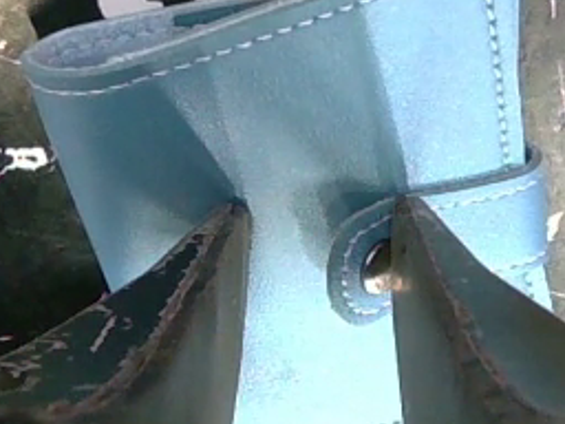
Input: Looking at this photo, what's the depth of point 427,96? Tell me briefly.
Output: 13.3 centimetres.
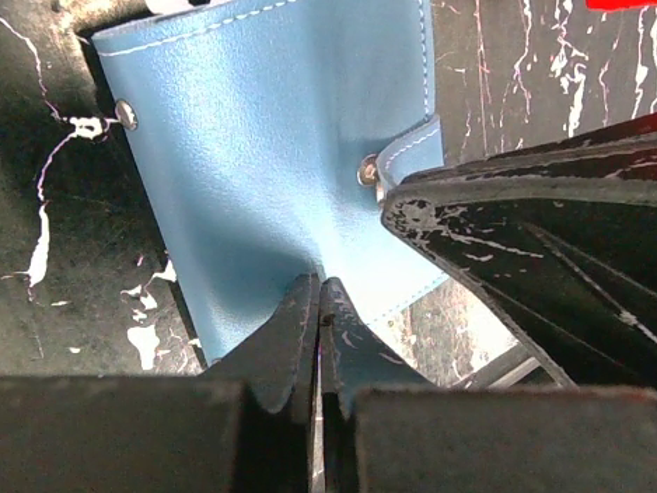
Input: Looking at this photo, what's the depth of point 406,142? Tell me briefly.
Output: 14.7 centimetres.
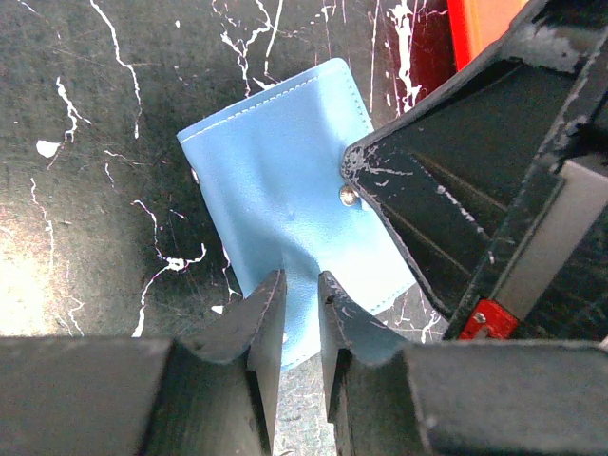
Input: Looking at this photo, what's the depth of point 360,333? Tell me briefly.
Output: 8.4 centimetres.
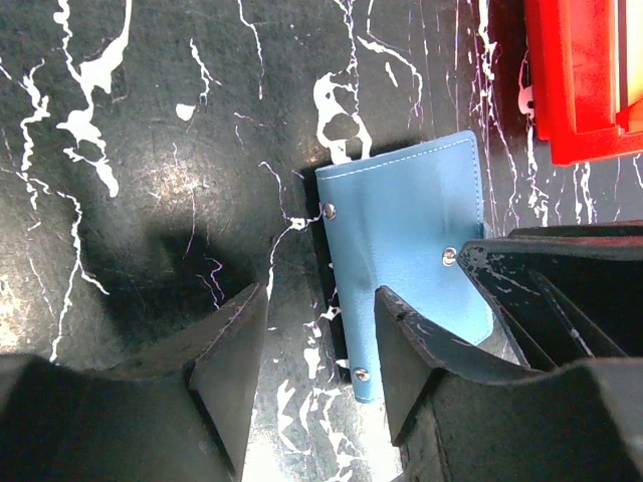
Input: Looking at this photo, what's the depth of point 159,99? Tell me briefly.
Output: 12.6 centimetres.
